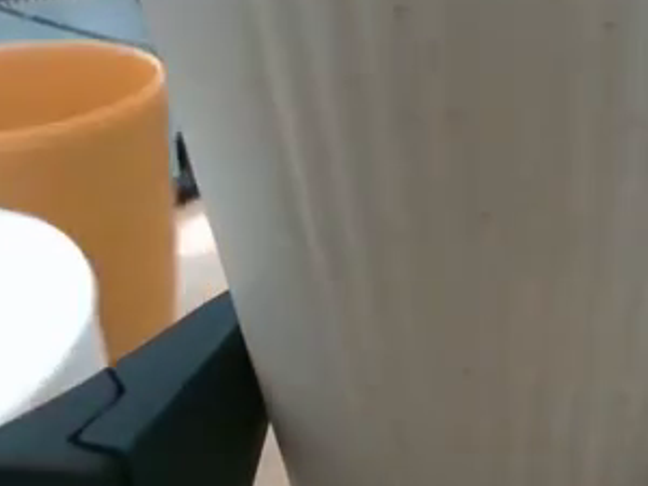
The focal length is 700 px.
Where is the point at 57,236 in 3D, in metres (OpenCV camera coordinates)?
(-0.058, -0.002, 0.162)

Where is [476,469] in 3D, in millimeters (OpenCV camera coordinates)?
(17, 25, 76)

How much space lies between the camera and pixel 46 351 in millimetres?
132

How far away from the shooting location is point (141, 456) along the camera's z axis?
0.067m

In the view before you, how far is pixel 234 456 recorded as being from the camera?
3.57 inches

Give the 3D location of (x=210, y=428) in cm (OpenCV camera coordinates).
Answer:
(-1.2, 2.1, 8.3)

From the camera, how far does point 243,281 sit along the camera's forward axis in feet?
0.257

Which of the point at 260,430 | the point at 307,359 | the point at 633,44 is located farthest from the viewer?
the point at 260,430

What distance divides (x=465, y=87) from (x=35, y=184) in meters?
0.153

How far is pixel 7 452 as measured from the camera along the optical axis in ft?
0.208

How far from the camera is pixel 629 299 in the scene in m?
0.064

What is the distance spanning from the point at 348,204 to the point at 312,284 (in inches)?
0.45

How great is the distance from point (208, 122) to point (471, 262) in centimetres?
2.8

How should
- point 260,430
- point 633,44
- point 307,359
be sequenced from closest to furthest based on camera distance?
point 633,44
point 307,359
point 260,430

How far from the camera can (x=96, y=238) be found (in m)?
0.202

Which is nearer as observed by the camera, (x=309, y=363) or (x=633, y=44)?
(x=633, y=44)

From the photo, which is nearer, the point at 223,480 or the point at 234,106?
the point at 234,106

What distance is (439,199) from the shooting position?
0.059 metres

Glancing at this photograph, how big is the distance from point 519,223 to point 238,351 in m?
0.043

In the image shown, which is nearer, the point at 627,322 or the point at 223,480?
the point at 627,322

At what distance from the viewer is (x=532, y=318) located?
0.064 meters
